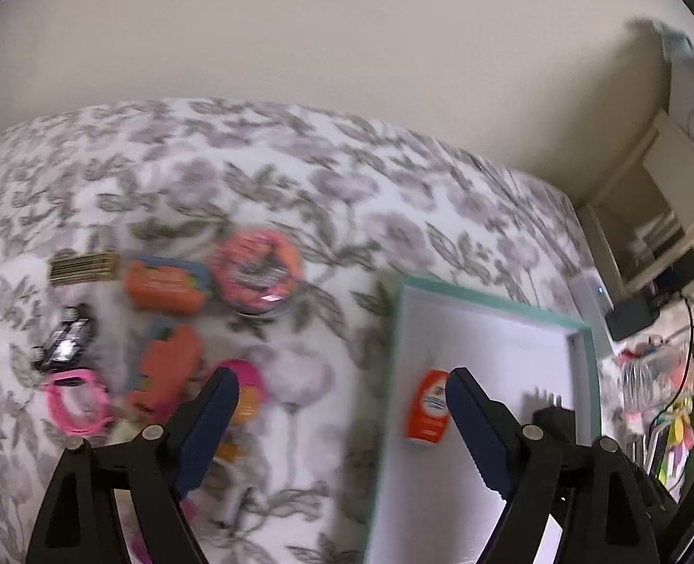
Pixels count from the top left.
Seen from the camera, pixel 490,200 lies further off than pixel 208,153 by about 61 millimeters.
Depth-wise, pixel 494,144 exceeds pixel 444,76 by 76 millimeters.
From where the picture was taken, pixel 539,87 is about 308 millimeters away.
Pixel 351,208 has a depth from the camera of 284 millimeters.
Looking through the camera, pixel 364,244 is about 266 millimeters away.
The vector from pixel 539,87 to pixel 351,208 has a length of 362 millimeters.
